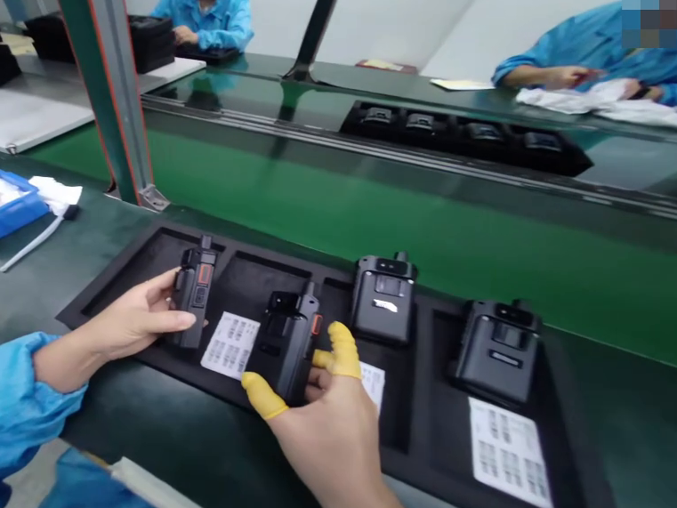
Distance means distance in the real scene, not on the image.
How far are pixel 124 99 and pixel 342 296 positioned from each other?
0.400 metres

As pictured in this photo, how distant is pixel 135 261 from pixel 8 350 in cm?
18.1

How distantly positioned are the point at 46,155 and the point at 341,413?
726 mm

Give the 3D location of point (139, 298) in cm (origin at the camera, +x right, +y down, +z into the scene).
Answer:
(-17.3, 6.0, 22.9)

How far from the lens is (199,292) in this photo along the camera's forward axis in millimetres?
231

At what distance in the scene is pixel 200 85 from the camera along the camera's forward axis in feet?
4.274

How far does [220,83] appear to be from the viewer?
1397 millimetres

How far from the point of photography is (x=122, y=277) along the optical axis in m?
0.291

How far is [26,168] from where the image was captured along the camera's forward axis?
1.157ft

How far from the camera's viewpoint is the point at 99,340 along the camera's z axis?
0.628 ft

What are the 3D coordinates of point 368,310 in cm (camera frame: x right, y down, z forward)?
(2.7, 8.2, 37.7)

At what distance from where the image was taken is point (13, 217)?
0.848ft

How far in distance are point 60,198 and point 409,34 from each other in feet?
9.025

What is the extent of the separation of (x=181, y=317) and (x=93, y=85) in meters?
0.330

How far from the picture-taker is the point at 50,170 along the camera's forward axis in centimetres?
37.2

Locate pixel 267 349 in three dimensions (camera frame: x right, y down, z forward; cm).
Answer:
(-6.0, 11.5, 27.1)

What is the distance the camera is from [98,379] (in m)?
0.243

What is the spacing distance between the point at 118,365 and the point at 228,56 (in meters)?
1.373
